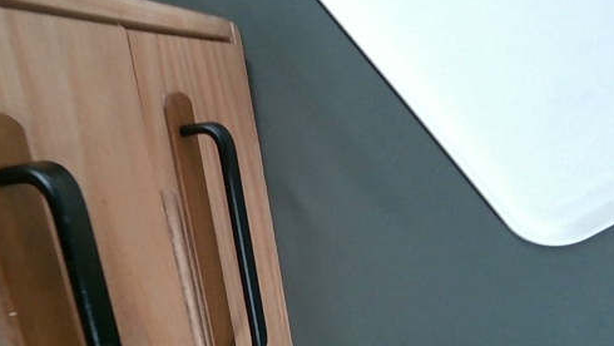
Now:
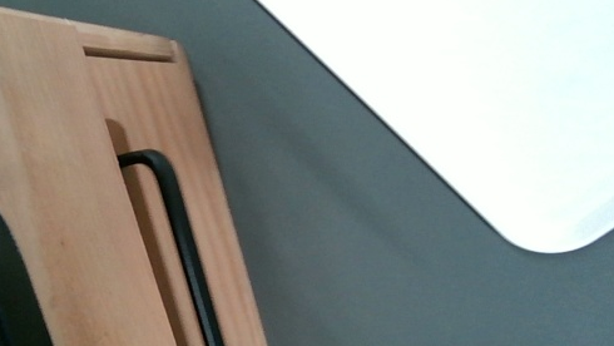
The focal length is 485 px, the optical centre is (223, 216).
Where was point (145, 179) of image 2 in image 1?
[204, 147]
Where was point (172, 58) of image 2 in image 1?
[230, 38]
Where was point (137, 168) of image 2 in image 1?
[198, 137]
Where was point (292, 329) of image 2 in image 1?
[310, 291]
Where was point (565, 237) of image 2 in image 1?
[563, 232]
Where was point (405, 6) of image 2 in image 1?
[447, 13]
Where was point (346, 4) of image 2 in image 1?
[394, 5]
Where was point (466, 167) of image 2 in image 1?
[484, 162]
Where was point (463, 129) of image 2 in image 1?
[484, 129]
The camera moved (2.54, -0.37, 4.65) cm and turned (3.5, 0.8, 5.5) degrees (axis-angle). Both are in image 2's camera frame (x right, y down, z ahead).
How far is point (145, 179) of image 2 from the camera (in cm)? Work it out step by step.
In image 1: (204, 147)
Lens distortion: small
Corrected for the turn = (204, 147) rotated by (-3.5, -0.8, -5.5) degrees = (192, 179)
Shift in x = 192 − 145 = 47 px
Pixels from centre = 192 − 223 = -31 px
Depth = (focal length × move right − pixels from centre × move ahead) ÷ shift = (485 × 2.54 − (-31) × 4.65) ÷ 47 = (1231.9 − (-144.15)) ÷ 47 = 1376.05 ÷ 47 = 29.3 cm
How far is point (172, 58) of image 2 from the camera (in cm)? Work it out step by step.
In image 1: (230, 38)
Lens distortion: small
Corrected for the turn = (230, 38) rotated by (-3.5, -0.8, -5.5) degrees = (208, 71)
Shift in x = 208 − 172 = 36 px
Pixels from centre = 208 − 223 = -15 px
Depth = (focal length × move right − pixels from centre × move ahead) ÷ shift = (485 × 2.54 − (-15) × 4.65) ÷ 36 = (1231.9 − (-69.75)) ÷ 36 = 1301.65 ÷ 36 = 36.2 cm
